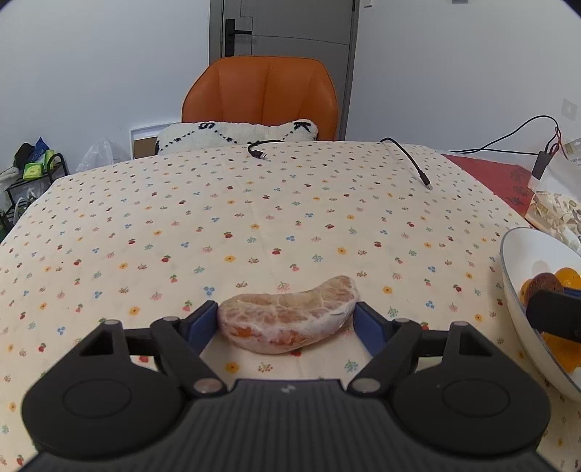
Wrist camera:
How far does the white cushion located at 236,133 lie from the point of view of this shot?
27.6 inches

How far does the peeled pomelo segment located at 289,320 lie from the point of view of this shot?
5.1 inches

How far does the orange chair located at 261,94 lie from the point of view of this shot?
29.7 inches

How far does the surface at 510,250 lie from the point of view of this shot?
7.0 inches

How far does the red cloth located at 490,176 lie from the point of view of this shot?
16.8 inches

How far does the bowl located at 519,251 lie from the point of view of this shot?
7.4 inches

